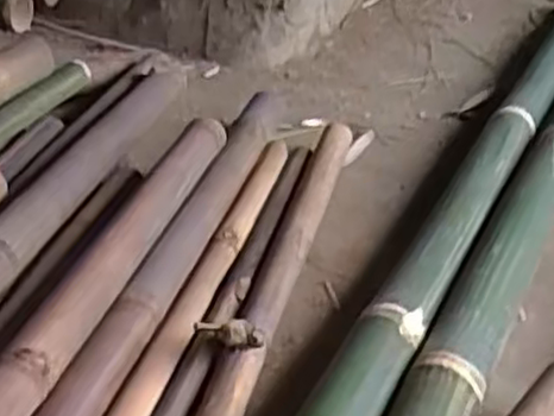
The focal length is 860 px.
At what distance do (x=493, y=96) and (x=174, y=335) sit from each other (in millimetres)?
660

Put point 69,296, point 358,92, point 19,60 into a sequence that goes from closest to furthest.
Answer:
1. point 69,296
2. point 19,60
3. point 358,92

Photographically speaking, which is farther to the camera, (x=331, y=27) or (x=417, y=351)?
(x=331, y=27)

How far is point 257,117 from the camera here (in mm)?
1079

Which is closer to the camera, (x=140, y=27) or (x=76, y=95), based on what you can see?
(x=76, y=95)

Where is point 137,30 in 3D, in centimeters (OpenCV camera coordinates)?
(-22.7, -28.8, 140.1)

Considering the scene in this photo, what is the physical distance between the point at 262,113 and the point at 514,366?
45.9cm

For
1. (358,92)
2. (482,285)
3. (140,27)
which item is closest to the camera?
(482,285)

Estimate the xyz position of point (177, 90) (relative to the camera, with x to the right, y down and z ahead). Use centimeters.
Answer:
(-12.4, -14.6, 107.8)

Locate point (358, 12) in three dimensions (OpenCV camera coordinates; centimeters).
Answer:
(13.1, -31.4, 140.1)

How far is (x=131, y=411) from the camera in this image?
2.333ft

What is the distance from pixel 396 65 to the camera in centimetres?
131.0

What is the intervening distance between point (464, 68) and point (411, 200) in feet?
1.189

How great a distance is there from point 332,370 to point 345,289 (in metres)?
0.180

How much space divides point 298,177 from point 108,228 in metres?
0.259

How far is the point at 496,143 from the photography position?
1.023 metres

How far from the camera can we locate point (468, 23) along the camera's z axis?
1397 millimetres

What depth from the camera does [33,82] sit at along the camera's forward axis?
102.9 centimetres

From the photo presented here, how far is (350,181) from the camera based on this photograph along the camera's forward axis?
41.34 inches

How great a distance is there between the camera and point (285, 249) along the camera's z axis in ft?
2.981

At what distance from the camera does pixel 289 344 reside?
822 millimetres

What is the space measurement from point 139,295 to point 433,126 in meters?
0.566

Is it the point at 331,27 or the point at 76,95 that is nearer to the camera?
the point at 76,95
